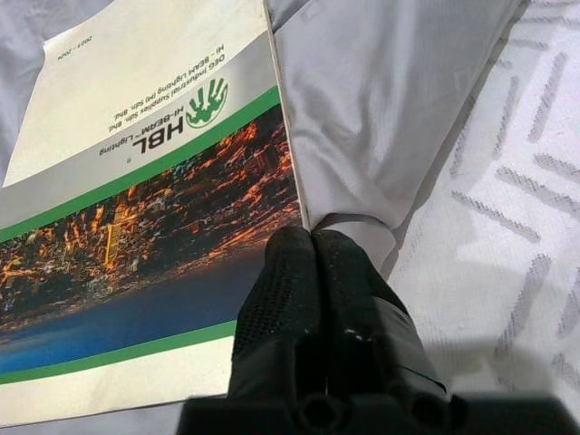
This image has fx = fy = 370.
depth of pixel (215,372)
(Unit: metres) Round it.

0.12 metres

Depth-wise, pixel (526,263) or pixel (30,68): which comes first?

pixel (526,263)

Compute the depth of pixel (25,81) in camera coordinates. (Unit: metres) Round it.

0.29 metres

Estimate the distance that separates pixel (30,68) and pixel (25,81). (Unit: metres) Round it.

0.01 metres

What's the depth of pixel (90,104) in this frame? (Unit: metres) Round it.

0.22 metres

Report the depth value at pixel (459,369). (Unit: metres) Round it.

0.13 metres

